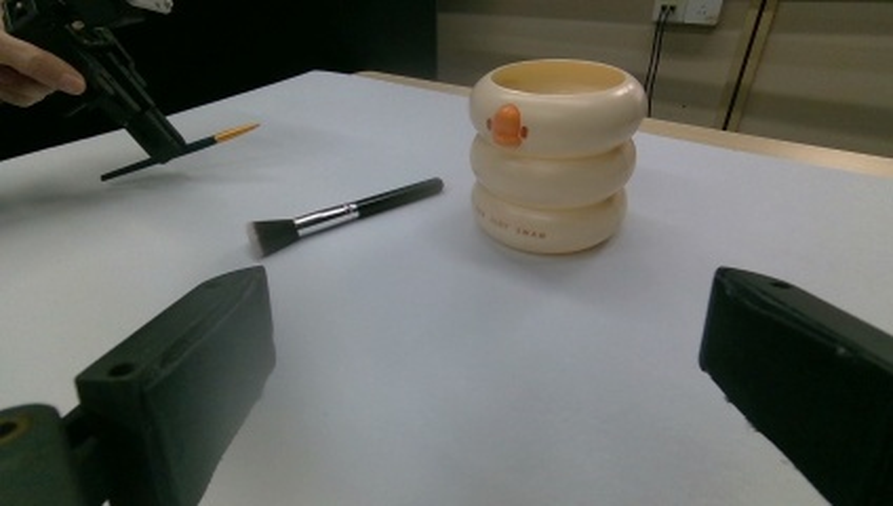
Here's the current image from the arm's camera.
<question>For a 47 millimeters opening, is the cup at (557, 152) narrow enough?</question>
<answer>no</answer>
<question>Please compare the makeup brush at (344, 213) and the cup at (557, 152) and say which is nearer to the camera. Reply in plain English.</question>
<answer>Looks like the cup.</answer>
